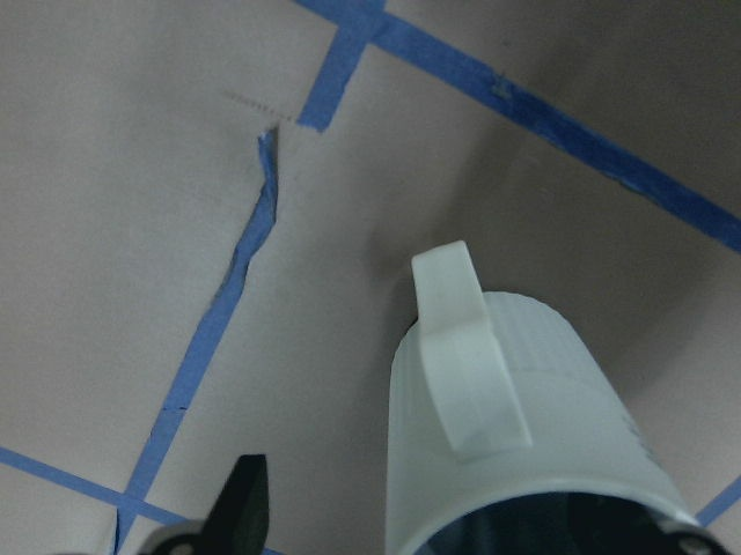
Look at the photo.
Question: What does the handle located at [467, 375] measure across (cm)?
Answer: 1.8cm

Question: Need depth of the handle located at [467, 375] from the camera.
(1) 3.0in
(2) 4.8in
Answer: 2

